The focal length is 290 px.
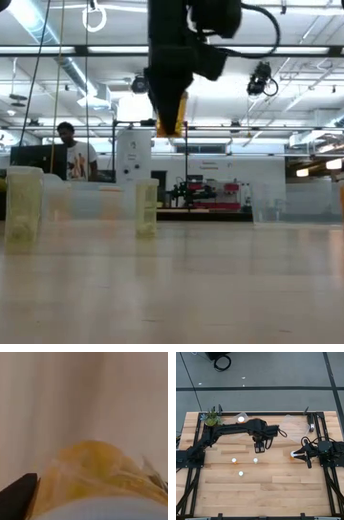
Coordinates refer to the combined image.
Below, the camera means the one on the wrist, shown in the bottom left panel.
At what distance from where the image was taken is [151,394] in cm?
22.6

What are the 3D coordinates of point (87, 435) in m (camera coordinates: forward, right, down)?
(0.240, 0.003, 0.000)

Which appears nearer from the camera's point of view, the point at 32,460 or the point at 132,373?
the point at 132,373

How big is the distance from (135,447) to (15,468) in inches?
4.07

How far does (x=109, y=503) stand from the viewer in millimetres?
61

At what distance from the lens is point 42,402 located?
235mm

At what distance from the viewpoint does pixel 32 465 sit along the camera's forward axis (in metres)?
0.251

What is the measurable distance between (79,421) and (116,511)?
0.180 meters

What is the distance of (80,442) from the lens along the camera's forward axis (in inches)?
9.53

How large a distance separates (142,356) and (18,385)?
9.8 cm

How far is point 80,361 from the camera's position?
0.224 m

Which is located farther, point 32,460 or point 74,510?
point 32,460

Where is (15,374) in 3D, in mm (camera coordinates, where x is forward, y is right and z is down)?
(230, -54, -48)

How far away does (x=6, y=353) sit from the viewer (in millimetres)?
226

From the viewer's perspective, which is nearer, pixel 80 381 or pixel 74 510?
pixel 74 510

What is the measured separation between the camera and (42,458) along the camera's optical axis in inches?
9.77

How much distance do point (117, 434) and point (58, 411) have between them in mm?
52
